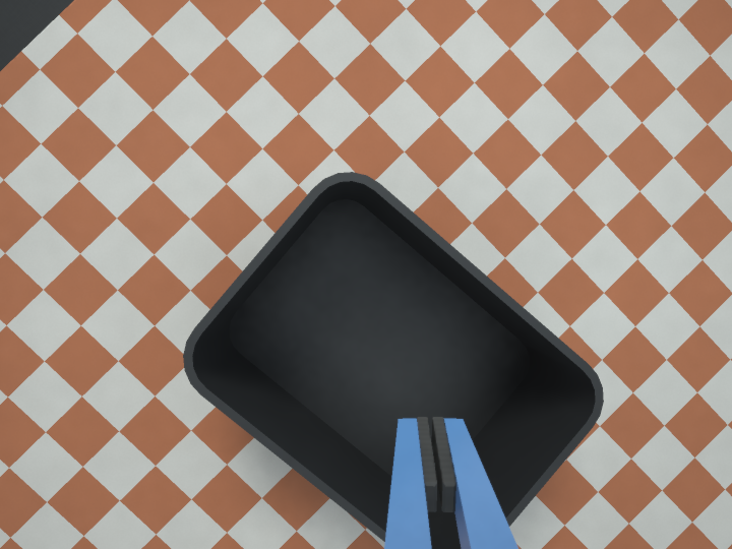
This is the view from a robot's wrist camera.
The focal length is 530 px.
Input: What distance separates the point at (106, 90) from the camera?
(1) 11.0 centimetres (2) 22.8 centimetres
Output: 2
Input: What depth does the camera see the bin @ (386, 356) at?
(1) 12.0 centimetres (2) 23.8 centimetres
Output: 2
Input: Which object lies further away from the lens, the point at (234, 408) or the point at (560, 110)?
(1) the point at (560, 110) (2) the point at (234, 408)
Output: 1
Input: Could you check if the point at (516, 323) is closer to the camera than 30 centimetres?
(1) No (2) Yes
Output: 2
